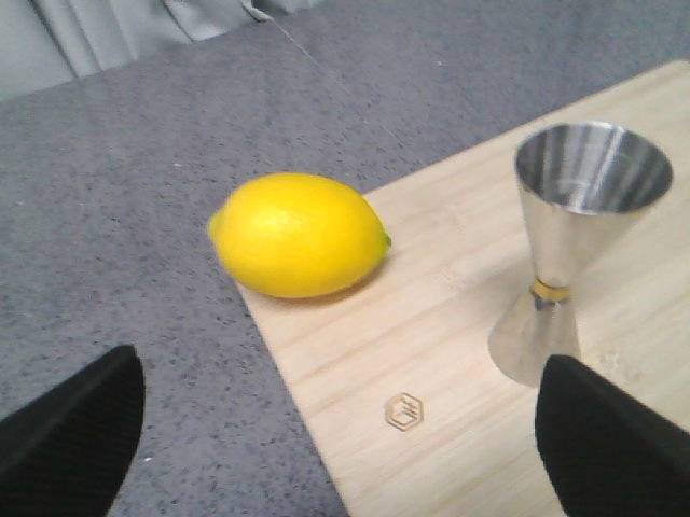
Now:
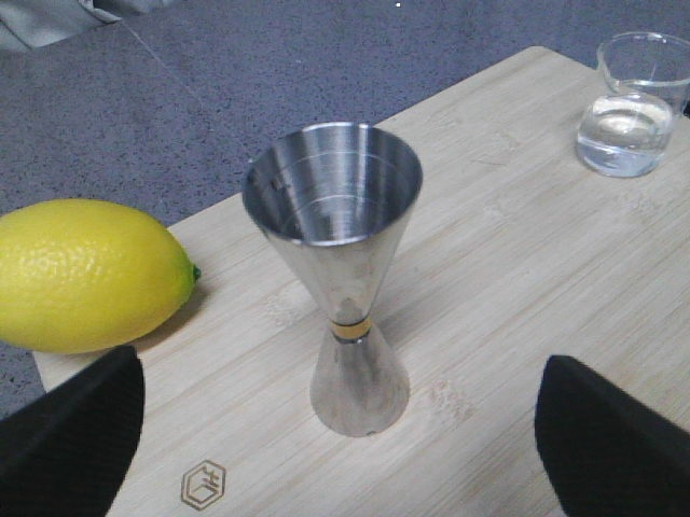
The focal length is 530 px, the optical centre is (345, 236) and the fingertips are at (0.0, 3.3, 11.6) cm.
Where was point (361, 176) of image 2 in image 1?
[604, 168]
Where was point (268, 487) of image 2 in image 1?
[461, 418]
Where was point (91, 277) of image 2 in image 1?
[325, 235]
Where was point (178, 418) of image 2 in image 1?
[375, 357]
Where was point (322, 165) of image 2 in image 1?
[576, 155]
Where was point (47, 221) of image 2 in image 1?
[289, 188]
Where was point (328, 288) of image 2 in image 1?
[559, 252]
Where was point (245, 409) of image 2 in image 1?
[432, 355]
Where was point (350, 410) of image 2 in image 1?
[537, 363]
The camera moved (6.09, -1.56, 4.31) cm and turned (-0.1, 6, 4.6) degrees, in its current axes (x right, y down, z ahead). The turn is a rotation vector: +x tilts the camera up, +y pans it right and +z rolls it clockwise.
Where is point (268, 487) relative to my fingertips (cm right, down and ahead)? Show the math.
Match in image 1: (461, 418)
Lens distortion: small
Corrected for the turn = (461, 418) rotated by (0.1, -6, -4.6) degrees = (418, 406)
Shift in x = 418 - 268 = 150 px
Pixels from centre = 418 - 345 = 73 px
Depth = (focal length × move right - pixels from centre × move ahead) / shift = (530 × 6.09 - 73 × 4.31) / 150 = (3227.7 - 314.63) / 150 = 2913.07 / 150 = 19.4 cm
Right of the camera = (x - centre x) × depth / focal length = (268 - 345) × 19.4 / 530 = -2.8 cm
Down from the camera = (y - centre y) × depth / focal length = (487 - 236) × 19.4 / 530 = 9.2 cm
Offset = (right, down, depth) - fingertips = (-2.8, 9.2, 19.4) - (0.0, 3.3, 11.6) = (-2.8, 5.9, 7.8) cm
Would closing now pinch that exact spot? no
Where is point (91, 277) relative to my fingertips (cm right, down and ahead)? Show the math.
Match in image 1: (325, 235)
Lens distortion: small
Corrected for the turn = (325, 235) rotated by (0.1, -6, -4.6) degrees = (269, 238)
Shift in x = 269 - 91 = 178 px
Pixels from centre = 269 - 345 = -76 px
Depth = (focal length × move right - pixels from centre × move ahead) / shift = (530 × 6.09 - (-76) × 4.31) / 178 = (3227.7 - (-327.56)) / 178 = 3555.26 / 178 = 20.0 cm
Right of the camera = (x - centre x) × depth / focal length = (91 - 345) × 20.0 / 530 = -9.6 cm
Down from the camera = (y - centre y) × depth / focal length = (277 - 236) × 20.0 / 530 = 1.5 cm
Offset = (right, down, depth) - fingertips = (-9.6, 1.5, 20.0) - (0.0, 3.3, 11.6) = (-9.6, -1.8, 8.4) cm
Would closing now pinch that exact spot? no
